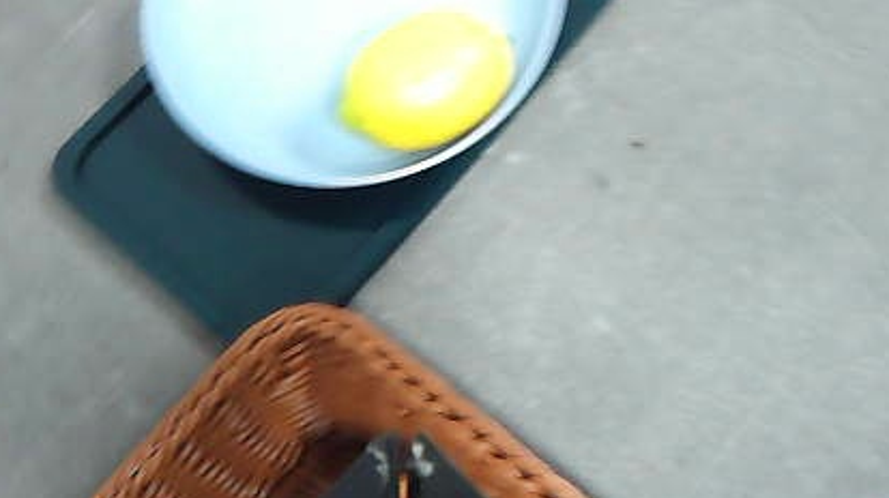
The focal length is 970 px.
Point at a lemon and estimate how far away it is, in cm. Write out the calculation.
Location: (436, 71)
Edge pixels: (384, 145), (471, 15)
Size in the image = √((471 - 384)² + (145 - 15)²) = 156 px
Actual size ≈ 6.8 cm
Depth = focal length · actual size / size in the image = 970 · 6.8 / 156 = 42.3 cm
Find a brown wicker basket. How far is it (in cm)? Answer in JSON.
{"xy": [312, 383], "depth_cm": 39.3}
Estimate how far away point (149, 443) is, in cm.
37.1
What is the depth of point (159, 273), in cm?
45.8
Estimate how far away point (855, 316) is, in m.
0.41
